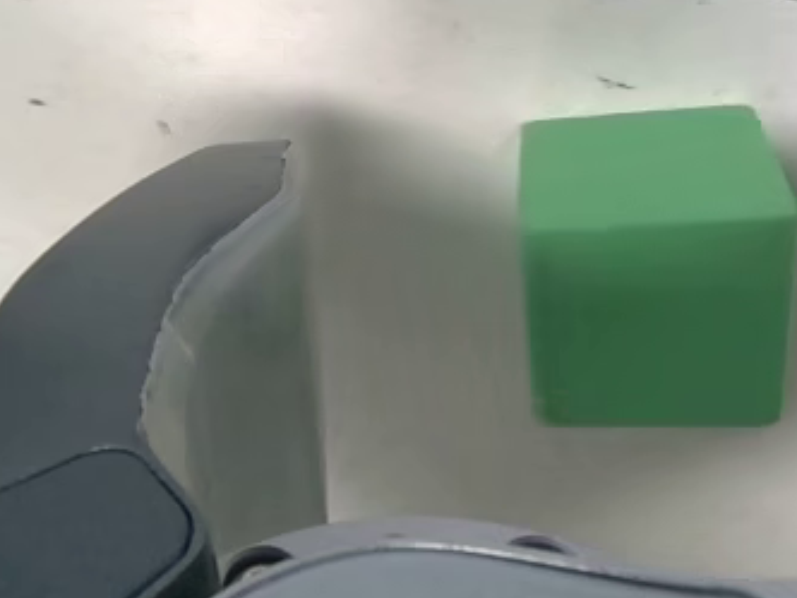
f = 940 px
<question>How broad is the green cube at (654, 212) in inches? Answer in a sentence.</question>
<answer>For the green cube at (654, 212), the width is 1.5 inches.</answer>
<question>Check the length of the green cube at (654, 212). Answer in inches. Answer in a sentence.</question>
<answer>Measured along its longest side, the green cube at (654, 212) is about 2.1 inches.</answer>
